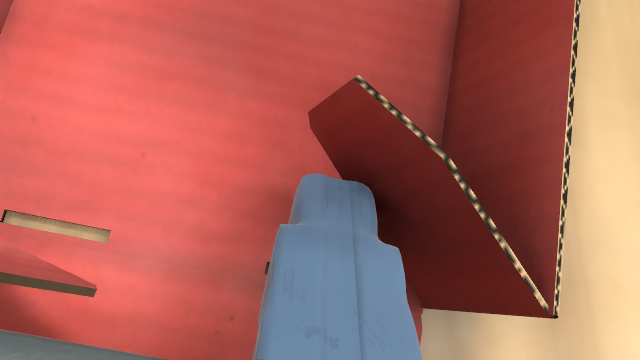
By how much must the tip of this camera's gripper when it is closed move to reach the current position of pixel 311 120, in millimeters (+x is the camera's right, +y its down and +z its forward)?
(-5, -25, 3)

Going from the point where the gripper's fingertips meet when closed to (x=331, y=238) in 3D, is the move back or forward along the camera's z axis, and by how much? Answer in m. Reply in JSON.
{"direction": "back", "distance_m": 0.033}

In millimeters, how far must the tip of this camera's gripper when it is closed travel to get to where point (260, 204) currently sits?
24

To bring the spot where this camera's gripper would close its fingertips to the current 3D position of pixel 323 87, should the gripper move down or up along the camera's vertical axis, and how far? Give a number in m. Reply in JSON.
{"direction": "up", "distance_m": 0.038}

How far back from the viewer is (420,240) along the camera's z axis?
14.4 cm

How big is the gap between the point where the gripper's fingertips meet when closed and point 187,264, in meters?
0.045

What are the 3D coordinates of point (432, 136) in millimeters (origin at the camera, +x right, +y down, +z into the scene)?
(37, -14, 178)

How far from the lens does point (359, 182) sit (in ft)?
0.501

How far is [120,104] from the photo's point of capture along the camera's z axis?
167 mm

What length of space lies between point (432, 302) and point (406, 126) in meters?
0.058

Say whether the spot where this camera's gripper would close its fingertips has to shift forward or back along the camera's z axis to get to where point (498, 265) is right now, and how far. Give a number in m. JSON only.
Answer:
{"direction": "back", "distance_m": 0.029}

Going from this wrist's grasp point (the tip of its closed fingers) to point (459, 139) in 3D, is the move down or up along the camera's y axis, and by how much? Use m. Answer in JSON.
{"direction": "up", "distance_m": 0.020}

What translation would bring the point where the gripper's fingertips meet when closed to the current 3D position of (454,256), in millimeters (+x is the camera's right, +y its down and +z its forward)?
(30, 11, -17)

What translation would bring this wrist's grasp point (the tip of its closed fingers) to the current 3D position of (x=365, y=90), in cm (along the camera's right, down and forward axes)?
(0.8, -2.9, -2.5)

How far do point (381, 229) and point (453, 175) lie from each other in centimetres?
4.3

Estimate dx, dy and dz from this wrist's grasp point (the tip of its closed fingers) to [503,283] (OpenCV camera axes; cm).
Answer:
(3.9, 1.6, -2.7)

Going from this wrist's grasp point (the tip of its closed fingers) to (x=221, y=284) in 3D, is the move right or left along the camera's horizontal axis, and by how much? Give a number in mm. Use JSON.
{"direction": "left", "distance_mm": 31}

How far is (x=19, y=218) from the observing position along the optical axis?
0.515 ft

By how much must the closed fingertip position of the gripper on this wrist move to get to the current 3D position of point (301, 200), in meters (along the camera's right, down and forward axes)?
(-0.007, -0.003, -0.020)

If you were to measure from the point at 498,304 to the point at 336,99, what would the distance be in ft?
0.210
